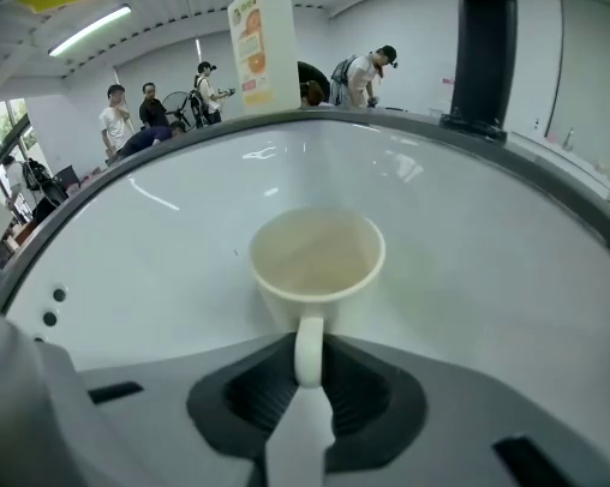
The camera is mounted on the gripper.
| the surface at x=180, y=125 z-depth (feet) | 8.9 |
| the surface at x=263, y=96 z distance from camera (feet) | 0.8 |
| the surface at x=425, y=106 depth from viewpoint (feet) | 6.2 |
